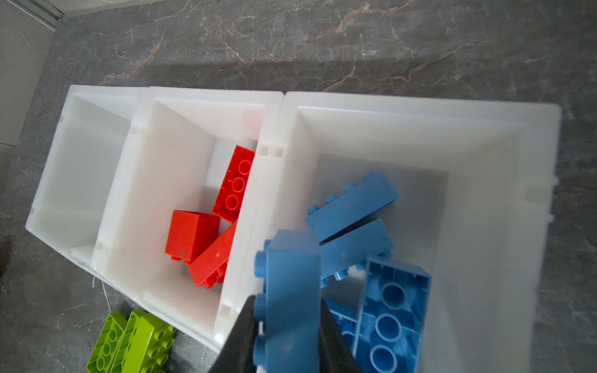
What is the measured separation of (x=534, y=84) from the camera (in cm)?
14.7

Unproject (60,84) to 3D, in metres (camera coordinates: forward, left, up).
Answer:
(0.389, 0.423, 0.179)

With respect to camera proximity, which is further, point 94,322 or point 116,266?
point 94,322

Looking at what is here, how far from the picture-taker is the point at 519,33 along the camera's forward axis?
6.08 inches

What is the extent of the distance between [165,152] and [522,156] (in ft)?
0.725

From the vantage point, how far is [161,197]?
18.3 centimetres

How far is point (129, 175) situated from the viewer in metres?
0.159

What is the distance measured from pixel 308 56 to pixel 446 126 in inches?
6.38

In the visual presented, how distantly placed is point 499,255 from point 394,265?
44mm

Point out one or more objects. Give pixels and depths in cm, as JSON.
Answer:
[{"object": "blue brick", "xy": [291, 264], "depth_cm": 7.4}]

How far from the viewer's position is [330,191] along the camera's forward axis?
180mm

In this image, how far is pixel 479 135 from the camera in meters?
0.095

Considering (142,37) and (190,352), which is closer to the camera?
(190,352)

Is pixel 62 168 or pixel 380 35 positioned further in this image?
pixel 62 168

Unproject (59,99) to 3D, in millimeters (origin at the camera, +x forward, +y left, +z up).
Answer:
(381, 417, 149)

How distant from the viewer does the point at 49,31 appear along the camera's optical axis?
0.480 metres

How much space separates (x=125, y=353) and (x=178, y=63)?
33.2cm

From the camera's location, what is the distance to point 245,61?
0.241 m
